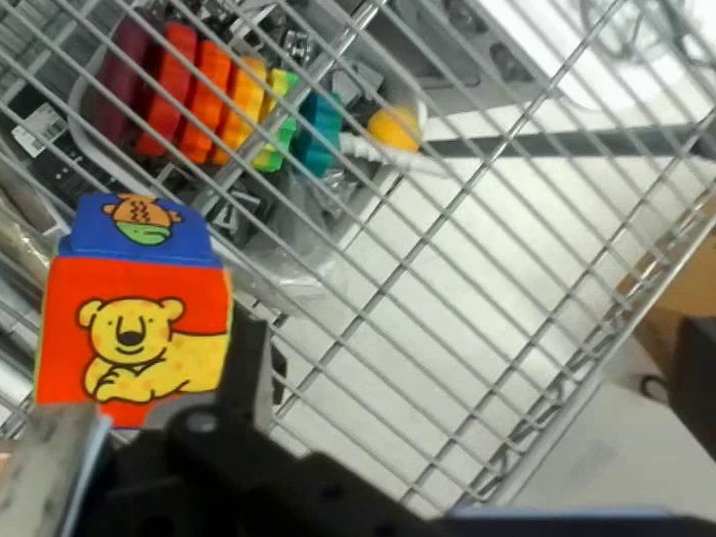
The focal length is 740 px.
sensor-to-spot at (x=183, y=190) distance ... 0.868 meters
the spot at (x=645, y=514) to the cube at (x=131, y=325) dist ... 0.233 meters
direct distance the spot at (x=649, y=342)–the spot at (x=183, y=190) ... 0.859 meters
3D dist the spot at (x=54, y=489) to the spot at (x=116, y=89) ... 0.743 meters
nearest pick (the spot at (x=645, y=514), the cube at (x=131, y=325)) ... The spot at (x=645, y=514)
the spot at (x=116, y=89) z-depth ... 0.777 meters
spatial distance the spot at (x=309, y=9) to the spot at (x=124, y=455) ... 0.825 meters
the spot at (x=124, y=455) depth estimate ... 0.116 meters
